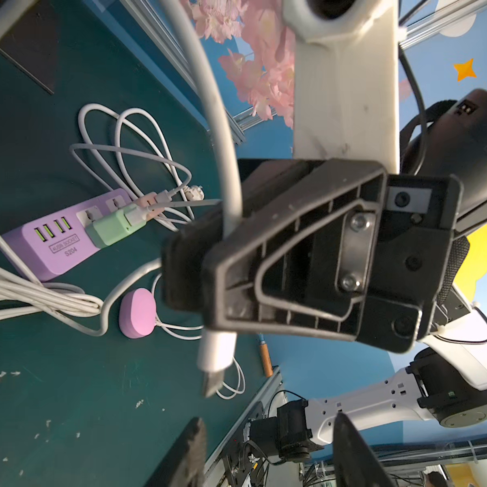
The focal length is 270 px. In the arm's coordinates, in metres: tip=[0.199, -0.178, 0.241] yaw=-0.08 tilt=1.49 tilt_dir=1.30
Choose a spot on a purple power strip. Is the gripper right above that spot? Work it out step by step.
Purple power strip: at (62, 248)
Where the gripper would land: left of the picture
Gap right in the picture ≈ -0.030 m (measured parallel to the ground, though from here the point appears right of the landing spot)
Gap up in the picture ≈ 0.166 m
Picture right, in the arm's axes = (cos(yaw), sin(yaw)) = (cos(-0.08), sin(-0.08)) = (0.997, -0.080)
Picture up, in the arm's axes = (-sin(yaw), cos(yaw)) = (0.080, 0.997)
Move = gap right × picture right + gap up × picture up = -0.030 × (0.997, -0.080) + 0.166 × (0.080, 0.997) = (-0.017, 0.168) m
Goal = tip + move = (0.199, -0.178) + (-0.017, 0.168) = (0.182, -0.010) m
Length of the move = √((-0.017)² + 0.168²) = 0.169 m
Lined up (within 0.02 m)? 0.169 ≥ 0.02, so no
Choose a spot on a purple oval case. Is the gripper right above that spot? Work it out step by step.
Purple oval case: at (137, 312)
Where the gripper would land: left of the picture
Gap right in the picture ≈ 0.077 m
Gap up in the picture ≈ 0.182 m
Picture right, in the arm's axes = (cos(yaw), sin(yaw)) = (cos(-0.08), sin(-0.08)) = (0.997, -0.080)
Picture up, in the arm's axes = (-sin(yaw), cos(yaw)) = (0.080, 0.997)
Move = gap right × picture right + gap up × picture up = 0.077 × (0.997, -0.080) + 0.182 × (0.080, 0.997) = (0.091, 0.175) m
Goal = tip + move = (0.199, -0.178) + (0.091, 0.175) = (0.290, -0.003) m
Length of the move = √(0.091² + 0.175²) = 0.197 m
Lined up (within 0.02 m)? 0.197 ≥ 0.02, so no
